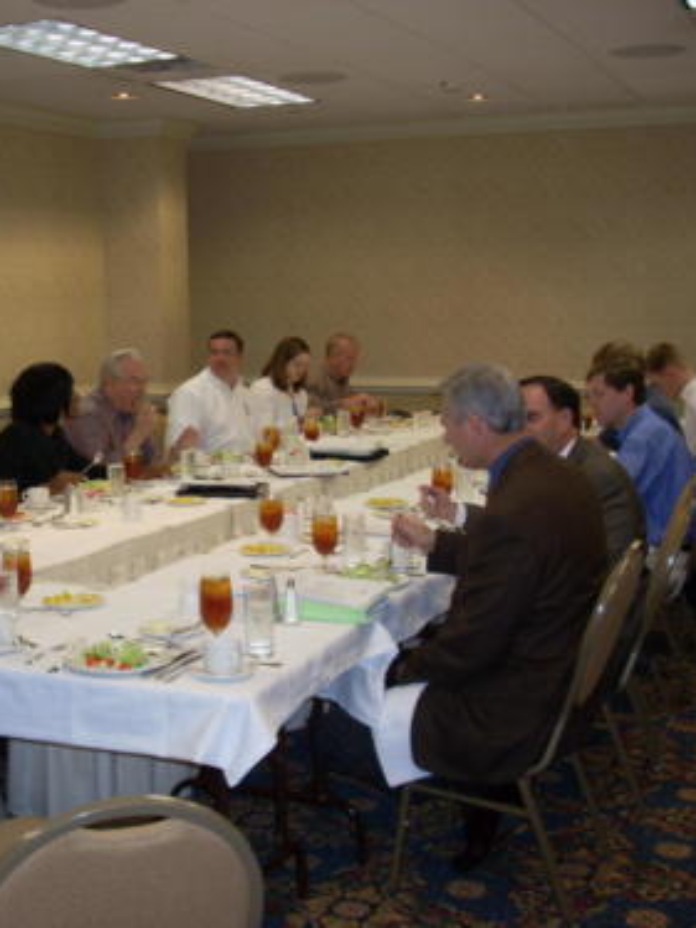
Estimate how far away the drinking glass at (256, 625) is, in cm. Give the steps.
Opposite edges: (258, 578), (258, 661)
Actual span: about 19.7 cm
Span in the image = 661 - 578 = 83 px
Focal length: about 1320 px
Distance from the camera = focal length * actual span / span in the image = 1320 * 19.7 / 83 = 313.3 cm
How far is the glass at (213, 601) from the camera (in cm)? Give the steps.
Opposite edges: (215, 574), (215, 634)
Actual span: about 14.3 cm
Span in the image = 634 - 574 = 60 px
Distance from the camera = focal length * actual span / span in the image = 1320 * 14.3 / 60 = 314.6 cm
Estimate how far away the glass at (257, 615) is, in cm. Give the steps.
Opposite edges: (258, 578), (261, 662)
Actual span: about 19.9 cm
Span in the image = sqrt((261 - 258)^2 + (662 - 578)^2) = 84 px
Distance from the camera = focal length * actual span / span in the image = 1320 * 19.9 / 84 = 312.7 cm
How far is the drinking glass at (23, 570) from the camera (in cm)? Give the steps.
Opposite edges: (19, 544), (24, 596)
Actual span: about 13.7 cm
Span in the image = sqrt((24 - 19)^2 + (596 - 544)^2) = 52 px
Distance from the camera = focal length * actual span / span in the image = 1320 * 13.7 / 52 = 347.8 cm
